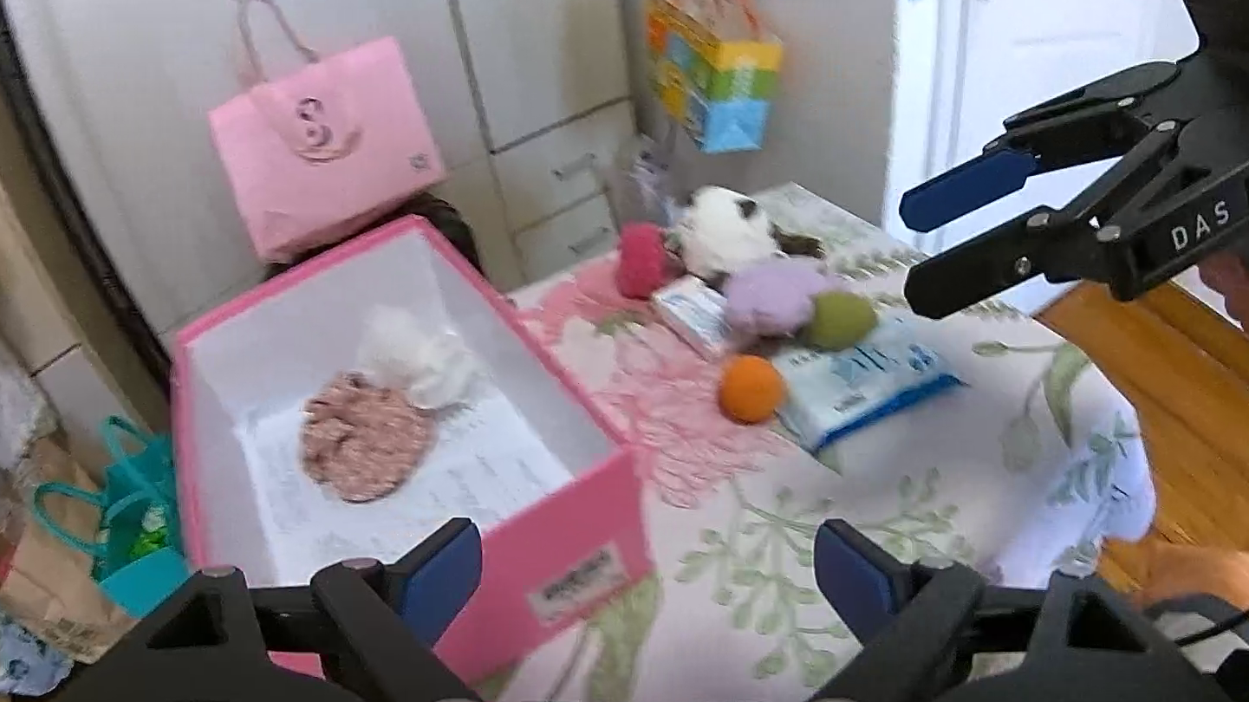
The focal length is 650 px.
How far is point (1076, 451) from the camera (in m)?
0.365
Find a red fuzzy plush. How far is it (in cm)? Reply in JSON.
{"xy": [645, 267], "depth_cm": 49.7}
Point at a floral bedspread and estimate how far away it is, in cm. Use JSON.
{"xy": [1011, 474], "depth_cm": 35.7}
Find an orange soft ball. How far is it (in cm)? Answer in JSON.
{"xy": [751, 385], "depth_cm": 39.9}
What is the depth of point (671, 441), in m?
0.410
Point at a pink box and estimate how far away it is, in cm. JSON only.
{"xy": [530, 458], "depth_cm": 40.3}
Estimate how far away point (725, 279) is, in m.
0.486
